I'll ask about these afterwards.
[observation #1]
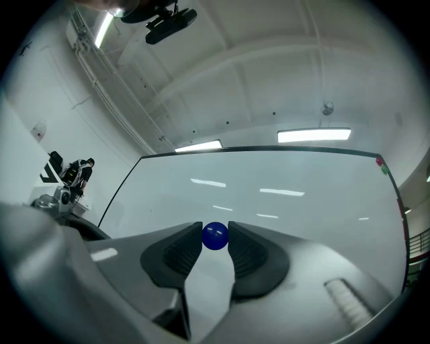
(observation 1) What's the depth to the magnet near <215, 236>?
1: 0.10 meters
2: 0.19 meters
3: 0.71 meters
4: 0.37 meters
1

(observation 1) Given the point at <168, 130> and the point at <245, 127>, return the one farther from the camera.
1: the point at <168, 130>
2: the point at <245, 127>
1

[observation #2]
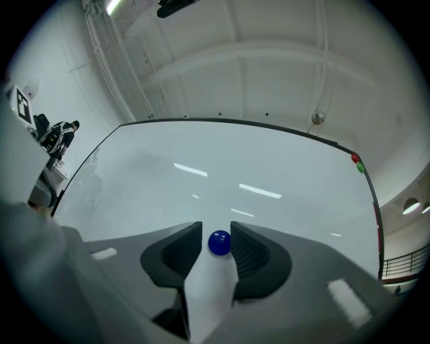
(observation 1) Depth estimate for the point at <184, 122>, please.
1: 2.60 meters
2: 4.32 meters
1

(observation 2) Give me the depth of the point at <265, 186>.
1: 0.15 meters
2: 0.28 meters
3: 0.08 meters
1

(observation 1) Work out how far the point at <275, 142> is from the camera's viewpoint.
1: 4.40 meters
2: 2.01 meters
2

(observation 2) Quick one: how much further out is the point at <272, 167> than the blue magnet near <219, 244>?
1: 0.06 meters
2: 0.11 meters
1

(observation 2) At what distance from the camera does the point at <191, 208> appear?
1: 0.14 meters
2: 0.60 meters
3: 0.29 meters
1

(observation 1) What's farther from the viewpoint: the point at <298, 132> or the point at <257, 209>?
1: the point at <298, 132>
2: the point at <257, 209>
1

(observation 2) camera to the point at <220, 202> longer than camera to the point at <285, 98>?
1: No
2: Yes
1

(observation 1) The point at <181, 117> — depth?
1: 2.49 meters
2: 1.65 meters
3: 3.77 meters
1

